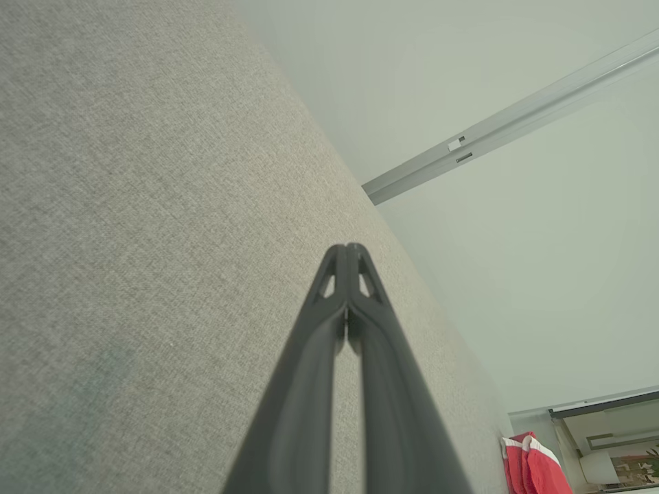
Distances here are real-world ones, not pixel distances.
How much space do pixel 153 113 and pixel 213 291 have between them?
0.368ft

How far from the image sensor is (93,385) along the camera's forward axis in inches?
5.17

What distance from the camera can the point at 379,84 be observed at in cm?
64.3

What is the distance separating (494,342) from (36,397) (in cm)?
108.7

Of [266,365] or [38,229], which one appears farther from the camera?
[266,365]

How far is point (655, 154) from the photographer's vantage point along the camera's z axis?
610 millimetres

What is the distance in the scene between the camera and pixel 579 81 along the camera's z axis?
1.841 ft

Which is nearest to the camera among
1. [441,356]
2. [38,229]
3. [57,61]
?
[38,229]

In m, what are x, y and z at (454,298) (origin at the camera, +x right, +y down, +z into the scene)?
(0.353, 0.143, 0.933)

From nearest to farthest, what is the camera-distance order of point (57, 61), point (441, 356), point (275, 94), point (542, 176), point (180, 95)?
point (57, 61)
point (180, 95)
point (275, 94)
point (441, 356)
point (542, 176)

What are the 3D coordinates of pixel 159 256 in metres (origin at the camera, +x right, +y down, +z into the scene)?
(-0.085, 0.005, 0.169)

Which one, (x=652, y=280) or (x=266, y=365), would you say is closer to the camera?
(x=266, y=365)

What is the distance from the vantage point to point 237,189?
0.756ft

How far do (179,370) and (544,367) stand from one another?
1.17 metres

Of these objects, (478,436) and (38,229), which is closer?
(38,229)

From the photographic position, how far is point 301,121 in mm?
367

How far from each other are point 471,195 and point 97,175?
2.430 feet

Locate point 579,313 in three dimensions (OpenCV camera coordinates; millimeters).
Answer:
(670, 177, 870)

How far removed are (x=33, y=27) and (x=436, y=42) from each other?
1.977ft

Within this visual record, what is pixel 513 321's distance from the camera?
934 millimetres

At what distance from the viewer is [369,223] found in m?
0.41

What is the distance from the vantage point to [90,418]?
128 millimetres

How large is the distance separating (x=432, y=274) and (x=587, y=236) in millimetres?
365
